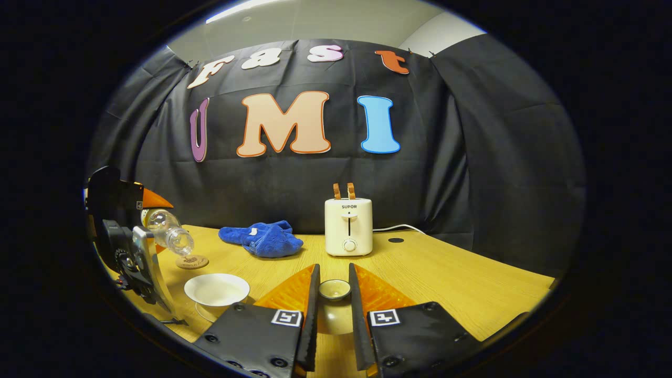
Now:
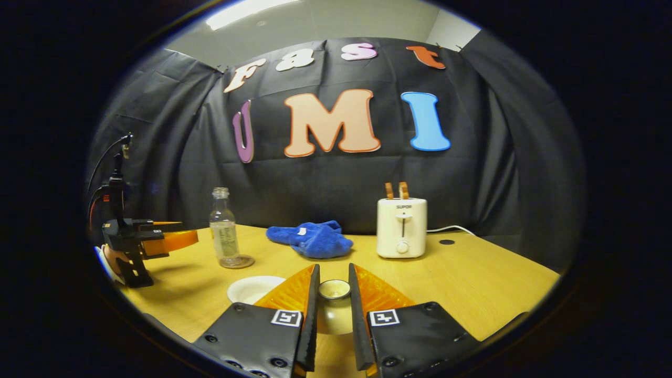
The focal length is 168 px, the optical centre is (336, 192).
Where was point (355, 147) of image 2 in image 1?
[306, 148]
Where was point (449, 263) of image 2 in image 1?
[398, 261]
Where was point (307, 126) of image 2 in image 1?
[261, 126]
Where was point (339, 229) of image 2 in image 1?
[290, 229]
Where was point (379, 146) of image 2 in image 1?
[330, 148]
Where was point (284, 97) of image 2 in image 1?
[243, 96]
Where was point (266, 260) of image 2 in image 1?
[219, 260]
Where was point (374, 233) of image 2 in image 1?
[321, 232]
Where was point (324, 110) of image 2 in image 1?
[279, 111]
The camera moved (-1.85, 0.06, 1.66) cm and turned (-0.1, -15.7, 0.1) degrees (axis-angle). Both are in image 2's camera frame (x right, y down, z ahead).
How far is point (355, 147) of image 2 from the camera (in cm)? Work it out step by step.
Same point in image 1: (306, 148)
Lens distortion: too large to triangulate
Estimated depth ≈ 64.4 cm
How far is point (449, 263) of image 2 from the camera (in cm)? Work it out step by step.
Same point in image 1: (398, 261)
Lens distortion: too large to triangulate
Estimated depth ≈ 30.6 cm
